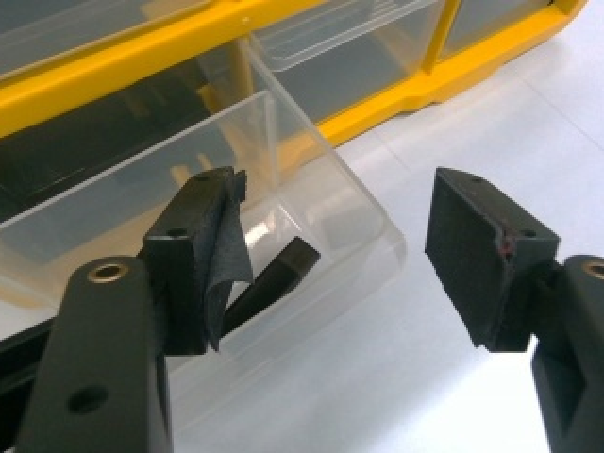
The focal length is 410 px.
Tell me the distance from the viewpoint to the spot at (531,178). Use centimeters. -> Approximately 25.0 cm.
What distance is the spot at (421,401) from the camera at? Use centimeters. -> It's 19.6 cm away.
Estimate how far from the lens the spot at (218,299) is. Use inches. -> Looks like 3.6 in.
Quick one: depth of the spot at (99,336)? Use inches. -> About 2.4 in.
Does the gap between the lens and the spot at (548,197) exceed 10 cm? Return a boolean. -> true
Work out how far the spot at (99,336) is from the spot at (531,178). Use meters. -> 0.261 m
